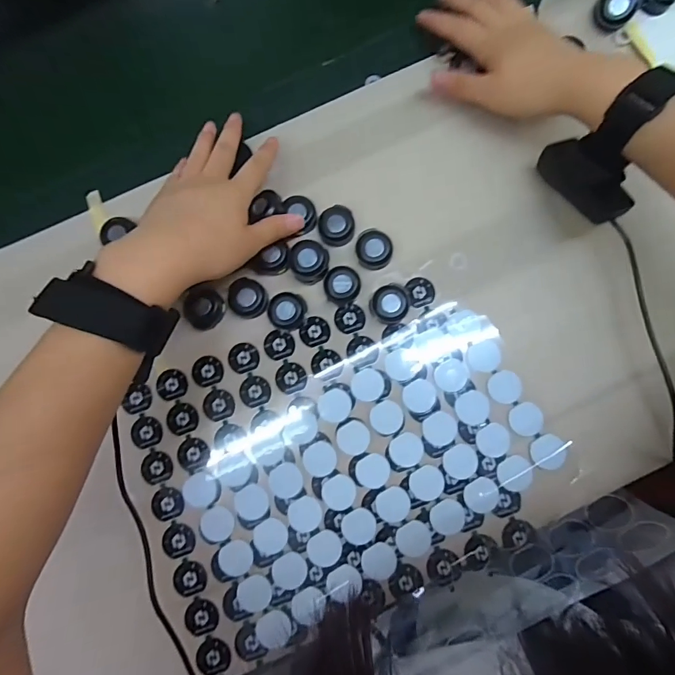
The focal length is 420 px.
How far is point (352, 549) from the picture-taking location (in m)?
0.308

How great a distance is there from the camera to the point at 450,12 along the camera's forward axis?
0.317 metres

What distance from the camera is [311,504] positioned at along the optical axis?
0.312 metres

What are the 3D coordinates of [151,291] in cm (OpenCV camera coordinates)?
(-10.1, -2.5, 22.9)

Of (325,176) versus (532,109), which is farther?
(325,176)

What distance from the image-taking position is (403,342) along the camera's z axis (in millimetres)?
320

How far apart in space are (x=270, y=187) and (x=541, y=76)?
8.44 inches

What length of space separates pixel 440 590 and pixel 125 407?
0.881 feet

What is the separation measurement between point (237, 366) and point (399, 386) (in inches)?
4.93

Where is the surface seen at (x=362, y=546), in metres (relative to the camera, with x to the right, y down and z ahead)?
(0.019, 0.151, 0.307)

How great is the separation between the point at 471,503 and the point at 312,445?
123 mm

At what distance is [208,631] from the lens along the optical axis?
0.311 meters

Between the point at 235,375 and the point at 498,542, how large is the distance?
0.749ft

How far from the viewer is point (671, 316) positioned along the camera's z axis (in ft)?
0.982

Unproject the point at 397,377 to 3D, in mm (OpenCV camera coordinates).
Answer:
(47, 30, 317)

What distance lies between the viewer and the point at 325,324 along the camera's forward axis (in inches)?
12.81

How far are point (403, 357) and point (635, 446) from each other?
7.20 inches

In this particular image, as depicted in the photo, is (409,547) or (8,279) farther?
(8,279)

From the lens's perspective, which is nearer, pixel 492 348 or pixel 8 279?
pixel 492 348

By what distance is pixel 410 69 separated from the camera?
0.335 meters

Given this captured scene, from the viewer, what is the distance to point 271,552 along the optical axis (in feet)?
1.020
